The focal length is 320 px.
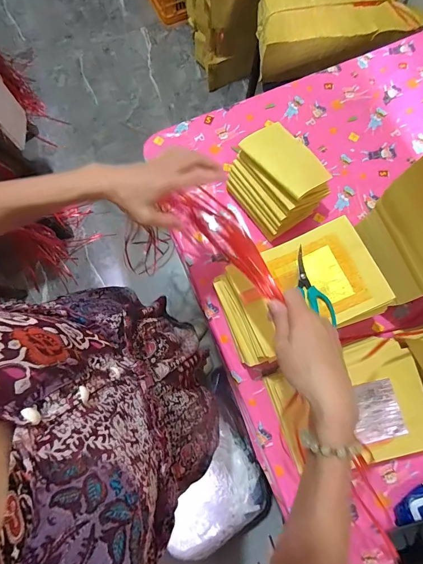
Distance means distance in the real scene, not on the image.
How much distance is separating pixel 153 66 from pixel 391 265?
5.238ft

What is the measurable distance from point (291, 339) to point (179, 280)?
1.15m

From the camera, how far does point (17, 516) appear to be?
0.17m

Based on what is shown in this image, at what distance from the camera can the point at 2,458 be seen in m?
0.18

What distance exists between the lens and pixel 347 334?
25.22 inches

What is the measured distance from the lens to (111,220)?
146.3 cm

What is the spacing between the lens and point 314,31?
92.8 centimetres

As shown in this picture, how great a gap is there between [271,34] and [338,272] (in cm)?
87.2

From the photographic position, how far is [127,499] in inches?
8.49

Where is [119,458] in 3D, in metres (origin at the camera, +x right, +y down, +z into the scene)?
(-0.064, 0.122, 0.232)

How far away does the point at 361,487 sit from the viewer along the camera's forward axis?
0.59 metres

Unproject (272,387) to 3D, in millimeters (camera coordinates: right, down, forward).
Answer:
(107, 183, 583)

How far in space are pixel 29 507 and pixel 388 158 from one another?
817 mm

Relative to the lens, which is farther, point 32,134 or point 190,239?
point 32,134

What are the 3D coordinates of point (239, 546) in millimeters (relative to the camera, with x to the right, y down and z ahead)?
(76, 702, 910)

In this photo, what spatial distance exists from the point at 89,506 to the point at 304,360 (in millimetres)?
201

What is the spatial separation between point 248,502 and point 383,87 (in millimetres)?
1012

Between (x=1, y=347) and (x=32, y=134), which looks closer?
(x=1, y=347)

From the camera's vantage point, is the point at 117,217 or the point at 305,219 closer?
the point at 305,219

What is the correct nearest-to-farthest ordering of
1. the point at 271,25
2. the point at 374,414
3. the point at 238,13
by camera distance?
the point at 374,414 → the point at 271,25 → the point at 238,13

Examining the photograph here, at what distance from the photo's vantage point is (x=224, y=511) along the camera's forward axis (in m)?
0.78

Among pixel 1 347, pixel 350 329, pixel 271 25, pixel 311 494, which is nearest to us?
pixel 1 347

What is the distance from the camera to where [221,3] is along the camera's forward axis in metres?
1.15
